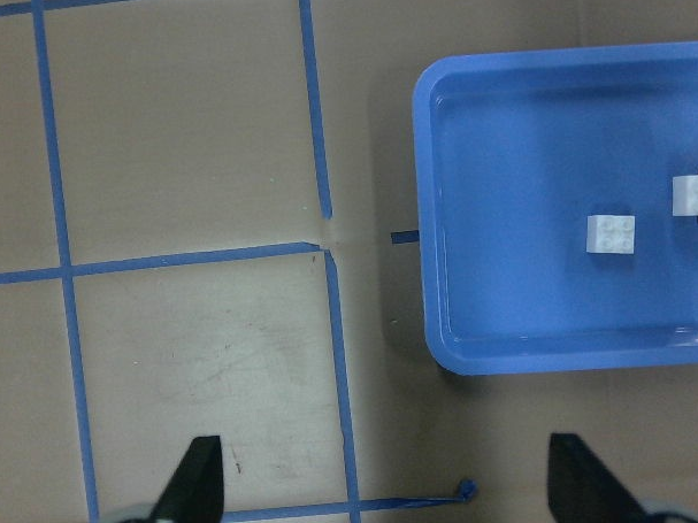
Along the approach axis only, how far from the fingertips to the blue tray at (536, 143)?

The blue tray at (536, 143): 32.5 cm.

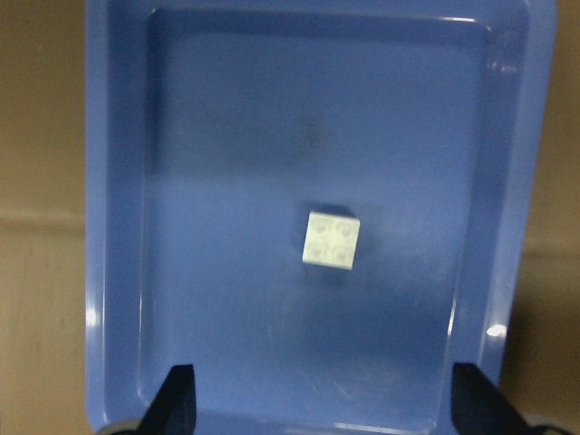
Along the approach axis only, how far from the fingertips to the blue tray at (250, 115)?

The blue tray at (250, 115): 13.3 cm.

